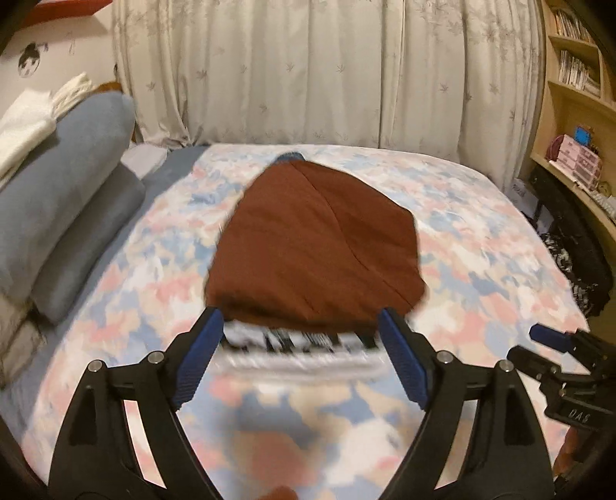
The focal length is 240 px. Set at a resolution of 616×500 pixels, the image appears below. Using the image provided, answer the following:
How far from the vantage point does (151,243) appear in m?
0.617

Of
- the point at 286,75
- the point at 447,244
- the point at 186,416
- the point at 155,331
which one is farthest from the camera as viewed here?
the point at 286,75

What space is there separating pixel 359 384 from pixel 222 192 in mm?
742

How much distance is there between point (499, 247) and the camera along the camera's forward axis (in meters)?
0.639

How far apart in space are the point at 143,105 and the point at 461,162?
2079 millimetres

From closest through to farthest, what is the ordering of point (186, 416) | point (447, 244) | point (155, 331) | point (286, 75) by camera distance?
1. point (186, 416)
2. point (155, 331)
3. point (447, 244)
4. point (286, 75)

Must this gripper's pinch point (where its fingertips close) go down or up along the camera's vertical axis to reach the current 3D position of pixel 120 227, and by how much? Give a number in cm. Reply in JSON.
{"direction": "up", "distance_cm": 10.6}

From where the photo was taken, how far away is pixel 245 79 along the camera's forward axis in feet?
3.300

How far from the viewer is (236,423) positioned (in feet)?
1.015

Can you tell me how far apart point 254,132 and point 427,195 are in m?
0.969

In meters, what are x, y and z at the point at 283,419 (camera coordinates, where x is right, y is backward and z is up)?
(-0.033, -0.321, -0.283)

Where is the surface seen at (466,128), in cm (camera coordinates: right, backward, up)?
(99.5, -106.2, 73.8)

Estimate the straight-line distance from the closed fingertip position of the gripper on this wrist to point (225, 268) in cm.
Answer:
15.2

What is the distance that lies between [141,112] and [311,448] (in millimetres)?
1788

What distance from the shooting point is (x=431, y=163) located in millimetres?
1098

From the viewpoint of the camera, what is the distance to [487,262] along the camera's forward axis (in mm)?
595

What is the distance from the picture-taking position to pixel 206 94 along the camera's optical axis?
105.2 cm

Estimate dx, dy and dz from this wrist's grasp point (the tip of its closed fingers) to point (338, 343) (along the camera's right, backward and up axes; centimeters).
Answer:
(4.7, -16.8, -9.2)

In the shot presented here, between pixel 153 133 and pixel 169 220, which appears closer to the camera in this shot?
pixel 169 220

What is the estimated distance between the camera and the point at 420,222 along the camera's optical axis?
739 mm

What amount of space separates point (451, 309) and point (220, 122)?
4.598 feet

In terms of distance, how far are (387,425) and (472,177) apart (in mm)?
1281

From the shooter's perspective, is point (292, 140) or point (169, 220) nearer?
point (169, 220)

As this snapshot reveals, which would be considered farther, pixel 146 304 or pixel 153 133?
pixel 153 133

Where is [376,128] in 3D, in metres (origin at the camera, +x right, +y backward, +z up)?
(0.405, -1.160, 0.672)

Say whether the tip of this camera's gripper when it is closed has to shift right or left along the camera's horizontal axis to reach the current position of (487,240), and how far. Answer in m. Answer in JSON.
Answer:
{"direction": "right", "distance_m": 0.657}

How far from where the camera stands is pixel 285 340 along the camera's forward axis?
0.976ft
